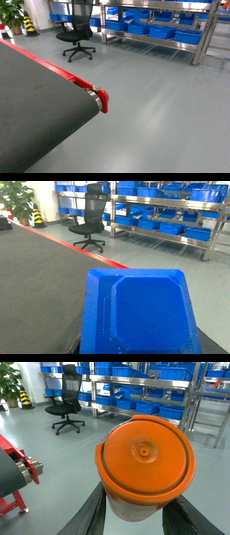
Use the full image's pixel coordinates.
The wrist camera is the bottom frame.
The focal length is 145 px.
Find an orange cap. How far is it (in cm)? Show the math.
Pixel: (145, 466)
Opposite edges: (117, 426), (169, 502)
Apparent size = sqrt((169 - 117)^2 + (502 - 426)^2) = 92 px
Real size ≈ 4.1 cm
Distance = focal length * real size / apparent size = 145 * 4.1 / 92 = 6.5 cm
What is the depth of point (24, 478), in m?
0.50
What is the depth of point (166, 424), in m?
0.07
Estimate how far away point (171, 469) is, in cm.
6.3
